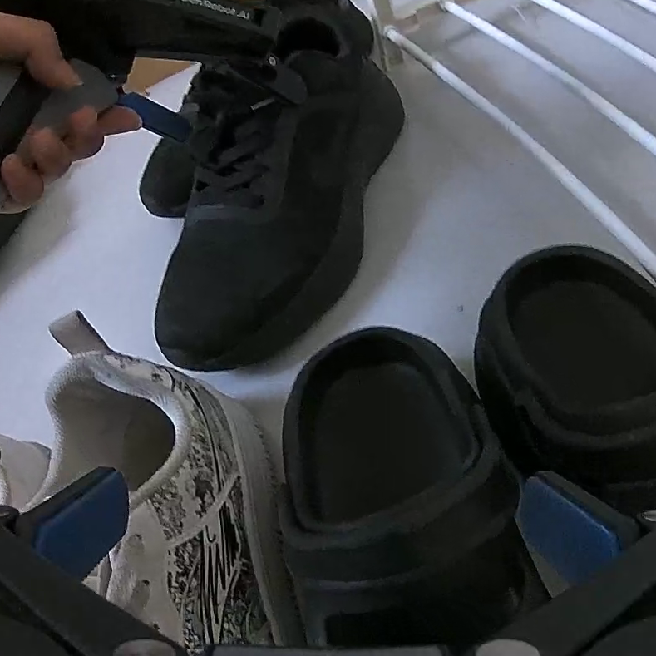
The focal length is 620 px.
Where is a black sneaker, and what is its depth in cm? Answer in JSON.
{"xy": [269, 249], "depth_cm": 36.2}
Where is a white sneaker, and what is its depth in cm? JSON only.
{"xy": [195, 567], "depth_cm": 23.2}
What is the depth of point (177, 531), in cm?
23.1
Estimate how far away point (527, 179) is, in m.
0.395
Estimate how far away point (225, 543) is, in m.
0.249
